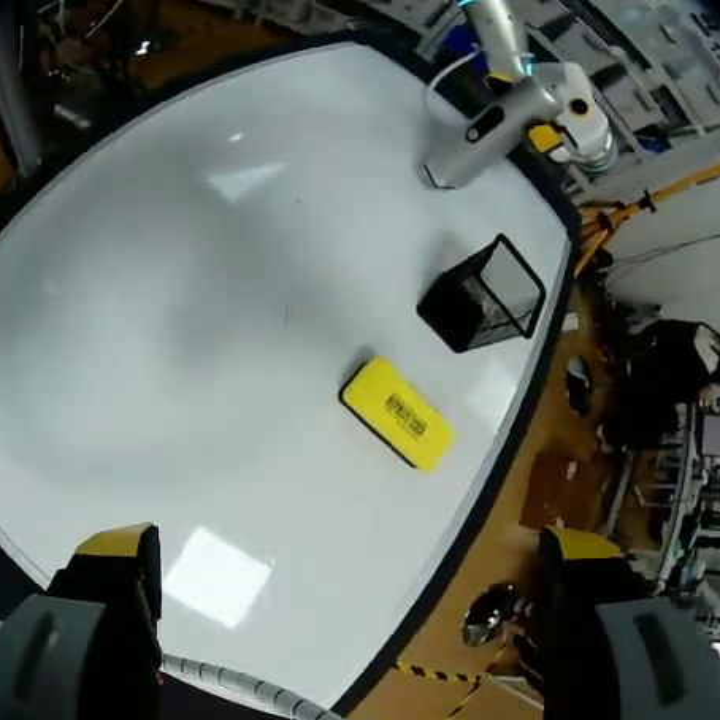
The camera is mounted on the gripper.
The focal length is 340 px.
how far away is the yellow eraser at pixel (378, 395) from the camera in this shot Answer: 28.3 cm
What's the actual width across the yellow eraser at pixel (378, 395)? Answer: 5.3 cm
